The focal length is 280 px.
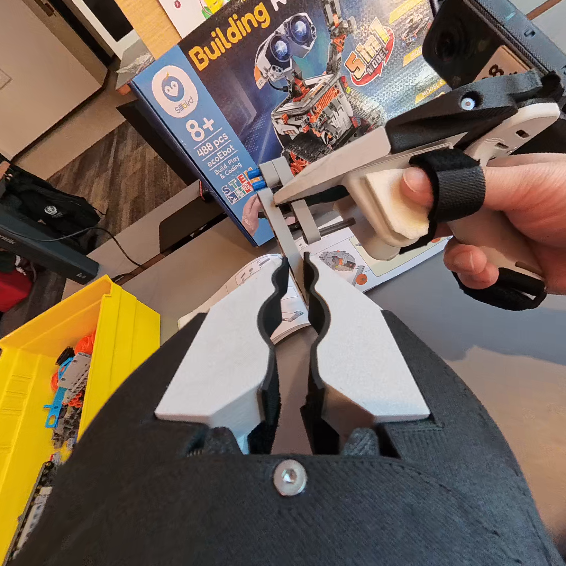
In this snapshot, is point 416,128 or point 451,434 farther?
point 416,128

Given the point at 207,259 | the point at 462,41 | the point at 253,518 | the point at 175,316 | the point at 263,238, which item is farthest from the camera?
the point at 207,259

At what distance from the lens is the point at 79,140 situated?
14.942ft

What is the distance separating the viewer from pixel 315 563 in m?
0.040

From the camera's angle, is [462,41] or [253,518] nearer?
[253,518]

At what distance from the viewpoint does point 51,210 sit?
220.0cm

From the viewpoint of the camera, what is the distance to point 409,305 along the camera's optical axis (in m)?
0.279

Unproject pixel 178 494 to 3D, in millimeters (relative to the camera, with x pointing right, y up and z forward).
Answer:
(-18, -37, 49)

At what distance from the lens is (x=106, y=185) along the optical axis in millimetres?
3042

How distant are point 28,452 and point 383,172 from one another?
536 mm

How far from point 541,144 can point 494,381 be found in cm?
17.5

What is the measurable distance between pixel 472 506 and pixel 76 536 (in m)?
0.064

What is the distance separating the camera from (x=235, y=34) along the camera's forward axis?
28.7cm

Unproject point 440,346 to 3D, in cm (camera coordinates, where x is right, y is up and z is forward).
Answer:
(14.5, -5.9, 24.8)

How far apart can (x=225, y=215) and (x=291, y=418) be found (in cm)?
37.5

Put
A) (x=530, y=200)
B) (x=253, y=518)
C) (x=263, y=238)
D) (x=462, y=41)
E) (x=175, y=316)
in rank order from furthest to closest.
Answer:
(x=175, y=316) → (x=263, y=238) → (x=462, y=41) → (x=530, y=200) → (x=253, y=518)

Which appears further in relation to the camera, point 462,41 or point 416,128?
point 462,41

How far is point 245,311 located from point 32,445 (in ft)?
1.593

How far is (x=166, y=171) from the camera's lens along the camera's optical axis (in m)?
2.513

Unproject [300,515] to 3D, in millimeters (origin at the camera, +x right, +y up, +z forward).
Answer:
(3, -38, 45)

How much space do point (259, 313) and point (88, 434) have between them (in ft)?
0.172

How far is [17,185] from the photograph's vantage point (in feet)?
6.786

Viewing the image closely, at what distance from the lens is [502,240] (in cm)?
14.6
